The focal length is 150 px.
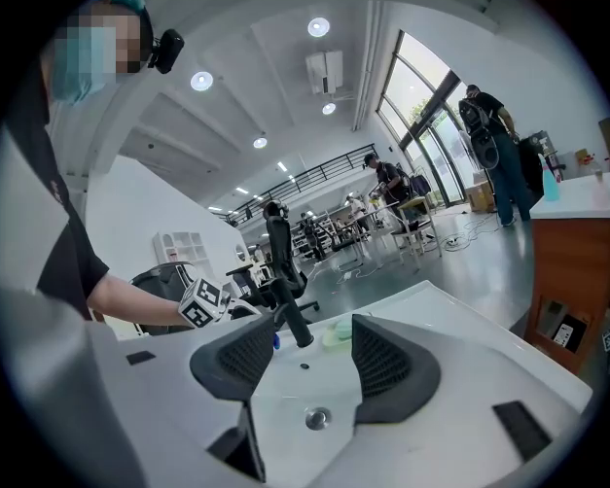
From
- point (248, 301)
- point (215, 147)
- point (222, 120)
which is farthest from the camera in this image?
point (215, 147)

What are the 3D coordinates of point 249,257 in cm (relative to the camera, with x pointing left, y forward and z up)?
(184.1, 470.1, -43.8)

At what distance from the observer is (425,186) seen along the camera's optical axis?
364.0 cm

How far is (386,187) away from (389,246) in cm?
136.2

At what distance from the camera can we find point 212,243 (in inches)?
127.98

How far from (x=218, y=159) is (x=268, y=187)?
8.407 ft

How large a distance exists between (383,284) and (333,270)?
55.90 inches

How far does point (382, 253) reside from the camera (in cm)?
245.0

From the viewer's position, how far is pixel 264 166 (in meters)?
5.998

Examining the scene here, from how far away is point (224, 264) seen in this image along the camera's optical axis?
328.1cm

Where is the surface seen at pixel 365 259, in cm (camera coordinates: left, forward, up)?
(-112.7, 261.2, -28.5)

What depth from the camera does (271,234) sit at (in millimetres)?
1109

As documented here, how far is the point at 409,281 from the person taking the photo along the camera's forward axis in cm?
120.1

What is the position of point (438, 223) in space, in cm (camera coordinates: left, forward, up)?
(-288.0, 248.7, 45.0)

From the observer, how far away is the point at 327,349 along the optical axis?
27.2 cm

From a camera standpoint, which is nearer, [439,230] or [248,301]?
[248,301]

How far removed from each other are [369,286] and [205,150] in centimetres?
723.8

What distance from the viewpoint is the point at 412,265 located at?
1461 millimetres

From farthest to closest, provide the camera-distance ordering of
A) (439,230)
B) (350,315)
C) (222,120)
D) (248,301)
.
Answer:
(222,120), (439,230), (248,301), (350,315)

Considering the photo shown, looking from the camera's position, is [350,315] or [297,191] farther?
[297,191]

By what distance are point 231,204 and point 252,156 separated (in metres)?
2.508

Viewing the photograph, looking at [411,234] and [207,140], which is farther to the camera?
[207,140]

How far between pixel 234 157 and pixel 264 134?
64.20 inches
